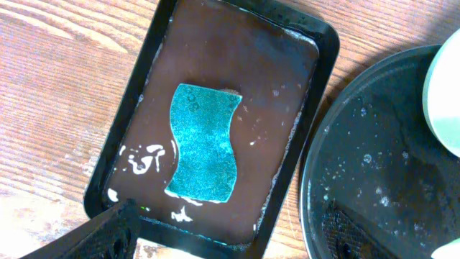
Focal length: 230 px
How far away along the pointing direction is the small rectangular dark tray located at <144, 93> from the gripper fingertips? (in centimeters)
17.5 cm.

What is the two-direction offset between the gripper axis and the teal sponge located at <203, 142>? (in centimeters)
Left by 3.2 cm and down by 5.6 cm.

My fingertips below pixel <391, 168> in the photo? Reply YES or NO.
YES.

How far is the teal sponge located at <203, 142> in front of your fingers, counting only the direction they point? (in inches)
6.2 in.

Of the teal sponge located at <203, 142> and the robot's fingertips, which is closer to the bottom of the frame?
The robot's fingertips.

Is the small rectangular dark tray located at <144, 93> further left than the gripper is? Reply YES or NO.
YES.

